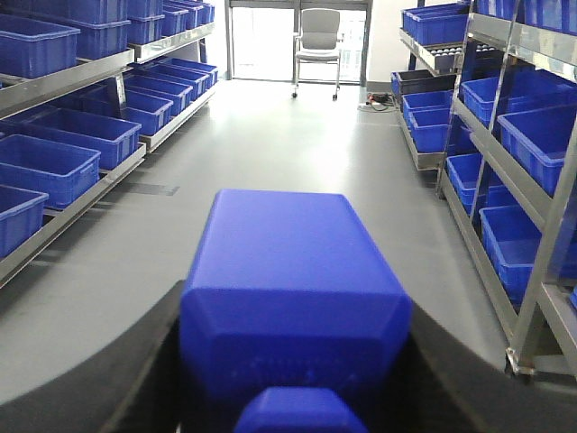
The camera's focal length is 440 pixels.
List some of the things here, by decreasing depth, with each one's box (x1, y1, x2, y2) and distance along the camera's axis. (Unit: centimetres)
1. blue plastic bin: [124, 75, 193, 115], 325.6 cm
2. blue plastic bin: [81, 88, 173, 135], 272.6 cm
3. blue plastic bin: [24, 108, 141, 170], 250.9 cm
4. blue plastic bin: [0, 135, 100, 209], 215.3 cm
5. blue plastic bin: [0, 14, 80, 78], 158.4 cm
6. blue plastic bin: [0, 185, 48, 257], 156.3 cm

